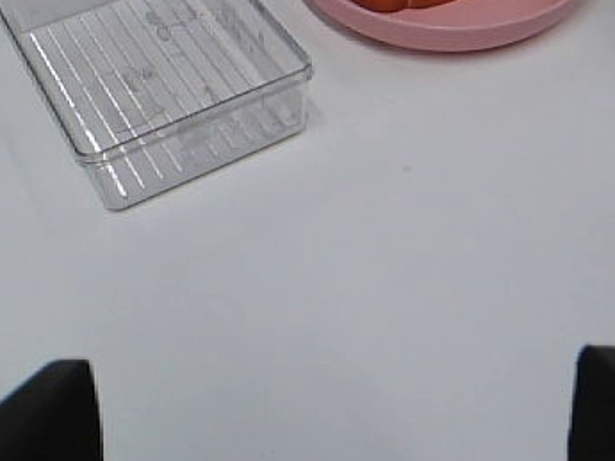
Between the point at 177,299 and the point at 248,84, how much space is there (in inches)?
6.19

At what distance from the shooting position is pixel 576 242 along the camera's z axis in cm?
44.6

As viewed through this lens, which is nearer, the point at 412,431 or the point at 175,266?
the point at 412,431

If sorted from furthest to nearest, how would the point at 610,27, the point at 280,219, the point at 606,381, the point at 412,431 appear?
the point at 610,27
the point at 280,219
the point at 412,431
the point at 606,381

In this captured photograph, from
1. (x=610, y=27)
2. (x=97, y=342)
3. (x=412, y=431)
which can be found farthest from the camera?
(x=610, y=27)

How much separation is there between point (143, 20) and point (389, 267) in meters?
0.252

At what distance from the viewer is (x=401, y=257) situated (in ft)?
1.461

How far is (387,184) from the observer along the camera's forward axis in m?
0.476

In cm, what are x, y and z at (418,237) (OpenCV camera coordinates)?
(5.7, 0.4, 45.3)

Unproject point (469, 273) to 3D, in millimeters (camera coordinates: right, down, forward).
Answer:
(81, 21, 437)

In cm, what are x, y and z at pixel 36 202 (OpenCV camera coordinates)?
(-14.6, -1.6, 47.9)

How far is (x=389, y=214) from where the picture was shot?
0.463 meters

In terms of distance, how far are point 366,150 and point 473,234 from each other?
8.1 cm

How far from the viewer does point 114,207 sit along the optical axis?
1.546ft

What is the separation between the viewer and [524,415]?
389mm

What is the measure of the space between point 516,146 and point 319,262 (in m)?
0.135

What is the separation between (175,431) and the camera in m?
0.392

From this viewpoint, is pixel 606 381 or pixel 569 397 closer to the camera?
pixel 606 381

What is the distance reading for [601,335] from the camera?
412 mm

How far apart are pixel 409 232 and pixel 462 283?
0.041 m

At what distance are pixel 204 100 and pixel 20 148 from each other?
0.353ft

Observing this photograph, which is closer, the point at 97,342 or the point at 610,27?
the point at 97,342

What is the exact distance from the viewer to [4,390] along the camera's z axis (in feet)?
1.343
